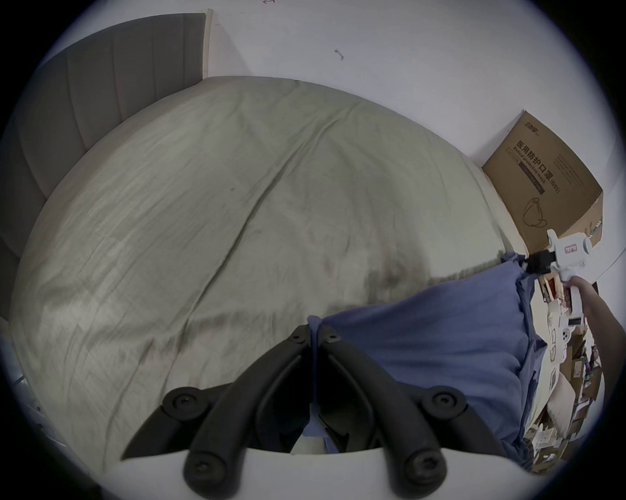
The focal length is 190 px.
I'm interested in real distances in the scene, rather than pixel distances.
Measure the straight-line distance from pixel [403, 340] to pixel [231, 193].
224 millimetres
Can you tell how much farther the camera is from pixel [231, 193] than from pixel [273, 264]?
27 millimetres
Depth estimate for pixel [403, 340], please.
144 millimetres
